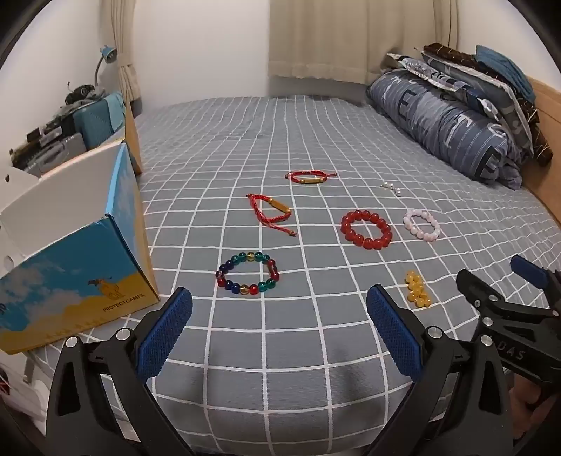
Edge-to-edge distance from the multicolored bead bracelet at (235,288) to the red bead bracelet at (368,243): 10.2 centimeters
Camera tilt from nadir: 51°
